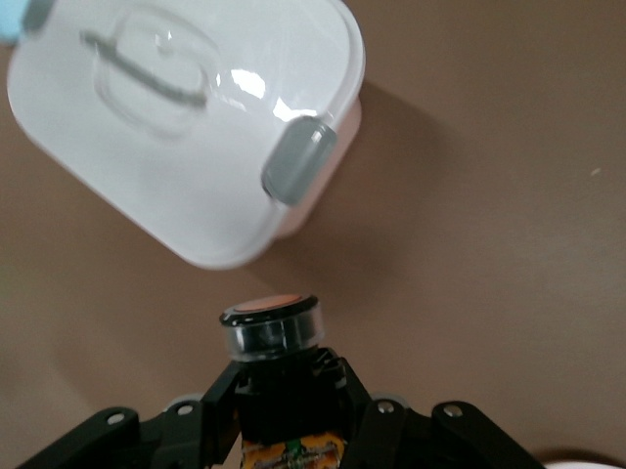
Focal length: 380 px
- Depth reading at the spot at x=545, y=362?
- About 0.363 m.
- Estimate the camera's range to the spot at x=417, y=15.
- About 0.400 m.
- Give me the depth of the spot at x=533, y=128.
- About 0.367 m.
